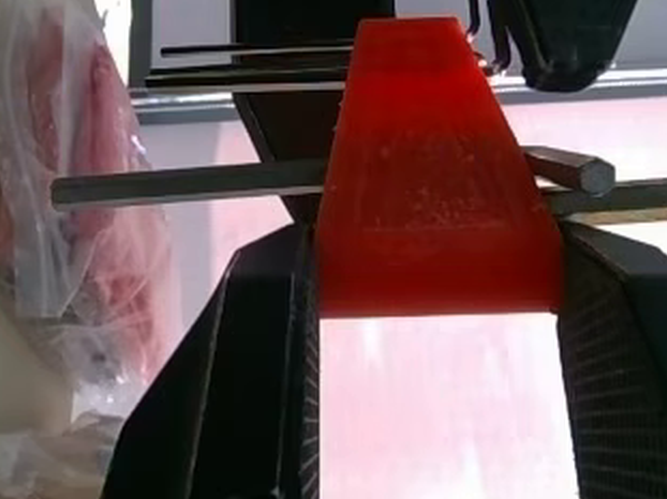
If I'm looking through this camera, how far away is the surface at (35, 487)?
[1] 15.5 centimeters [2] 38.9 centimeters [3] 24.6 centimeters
2

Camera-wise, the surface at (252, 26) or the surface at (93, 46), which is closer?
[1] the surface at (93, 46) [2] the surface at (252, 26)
2

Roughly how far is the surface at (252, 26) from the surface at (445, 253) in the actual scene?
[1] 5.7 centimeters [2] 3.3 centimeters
1

